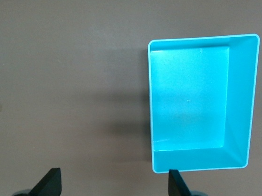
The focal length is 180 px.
How far do I shift left or right to line up with the blue box at <241, 107>? Roughly is fine. Say it as you would aloud.
Thirty centimetres right.
How far does the arm still need to advance before the fingertips are even with the blue box at <241, 107>? Roughly is fine. Say it as you would aloud.
Thirty centimetres.
Using the camera on the wrist, should the hand be nudged up or down to point right at the blue box at <241, 107>?
Up.
